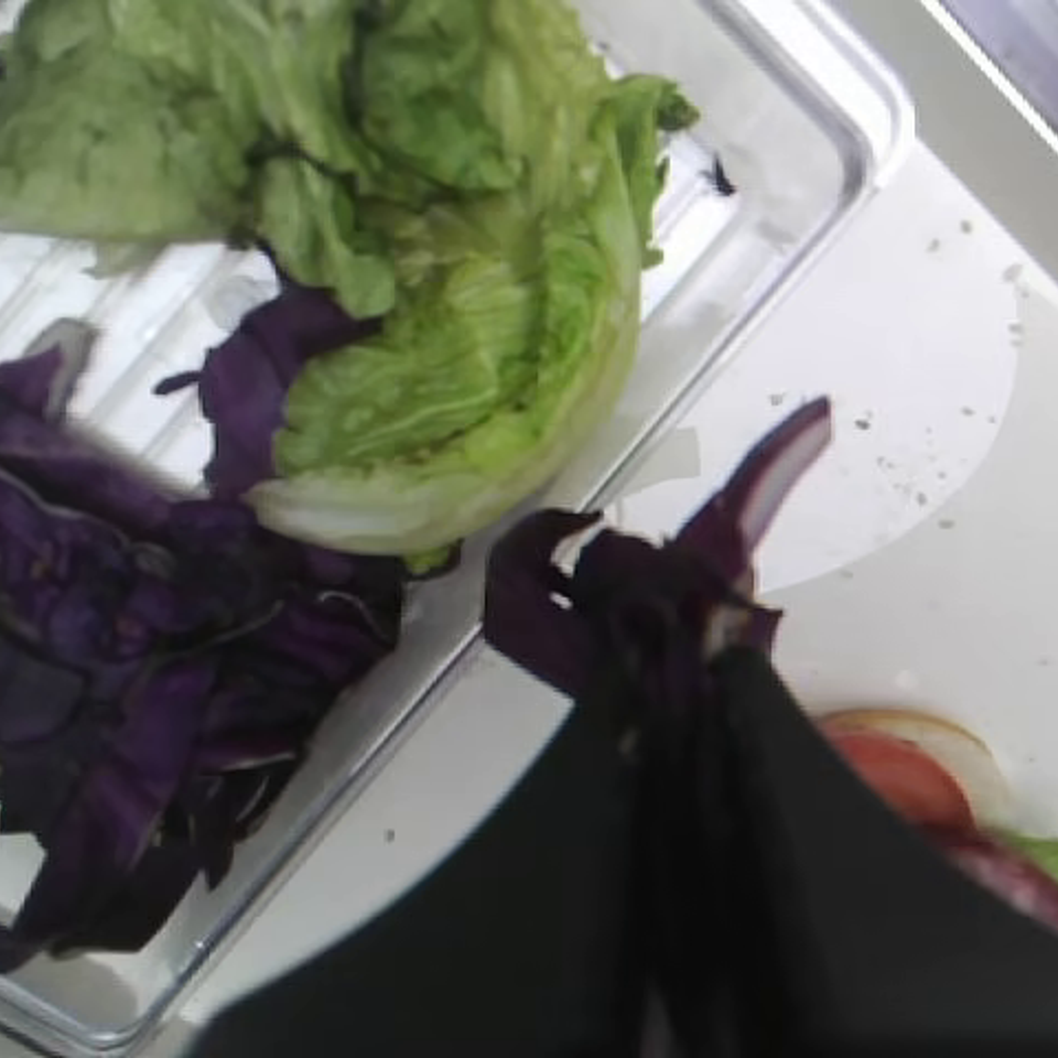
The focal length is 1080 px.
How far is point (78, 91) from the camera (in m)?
0.17
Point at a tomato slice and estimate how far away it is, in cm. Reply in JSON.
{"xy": [909, 781], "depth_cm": 21.5}
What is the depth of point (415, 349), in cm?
20.1
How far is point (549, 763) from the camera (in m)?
0.09
